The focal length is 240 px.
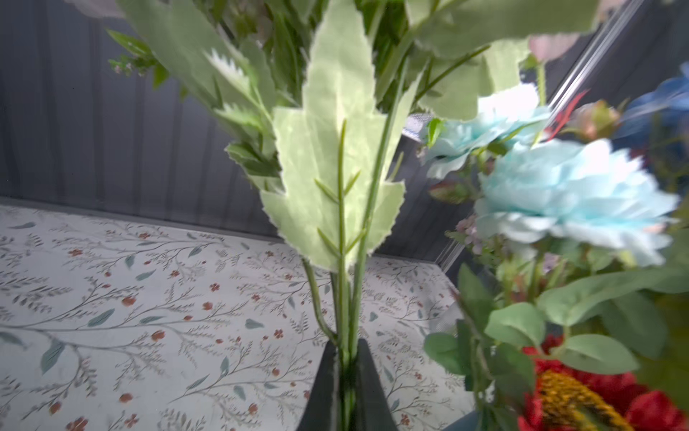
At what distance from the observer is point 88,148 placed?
43.5 centimetres

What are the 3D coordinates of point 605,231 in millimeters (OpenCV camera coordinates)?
(114, 7, 105)

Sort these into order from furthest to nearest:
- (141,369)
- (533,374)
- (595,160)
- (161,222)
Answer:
(161,222) → (141,369) → (533,374) → (595,160)

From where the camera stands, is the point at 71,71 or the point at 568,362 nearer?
the point at 568,362

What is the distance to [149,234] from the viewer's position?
0.471m

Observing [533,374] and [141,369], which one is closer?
[533,374]

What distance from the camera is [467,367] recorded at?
0.174m

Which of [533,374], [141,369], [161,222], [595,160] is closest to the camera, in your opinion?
[595,160]

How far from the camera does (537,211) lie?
0.381 feet

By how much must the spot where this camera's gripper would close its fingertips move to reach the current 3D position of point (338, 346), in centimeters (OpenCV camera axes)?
(-0.2, -0.9, -1.1)

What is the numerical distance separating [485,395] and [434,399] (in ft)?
1.102

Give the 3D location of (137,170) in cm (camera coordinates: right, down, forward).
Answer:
(-41.0, -8.3, 47.8)

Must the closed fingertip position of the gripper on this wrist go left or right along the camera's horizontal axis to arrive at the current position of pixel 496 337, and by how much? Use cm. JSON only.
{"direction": "right", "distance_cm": 9.1}

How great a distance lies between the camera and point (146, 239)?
46.1 centimetres

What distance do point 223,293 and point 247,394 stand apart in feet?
0.551

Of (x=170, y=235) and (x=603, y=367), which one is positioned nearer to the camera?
(x=603, y=367)

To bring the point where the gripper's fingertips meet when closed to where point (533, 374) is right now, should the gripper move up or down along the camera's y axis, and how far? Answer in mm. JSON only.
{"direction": "down", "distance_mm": 32}

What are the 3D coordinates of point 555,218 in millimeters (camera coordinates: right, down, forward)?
(99, 1, 113)

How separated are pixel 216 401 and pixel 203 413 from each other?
0.66 inches

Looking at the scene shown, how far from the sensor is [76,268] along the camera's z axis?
0.369 m

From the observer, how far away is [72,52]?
368 millimetres

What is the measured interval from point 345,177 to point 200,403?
375 mm

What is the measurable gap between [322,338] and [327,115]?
1.475 feet

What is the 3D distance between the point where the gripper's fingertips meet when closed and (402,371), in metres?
0.445

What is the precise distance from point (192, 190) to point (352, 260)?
1.861ft

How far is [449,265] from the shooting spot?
2.970ft

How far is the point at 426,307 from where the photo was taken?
0.649 m
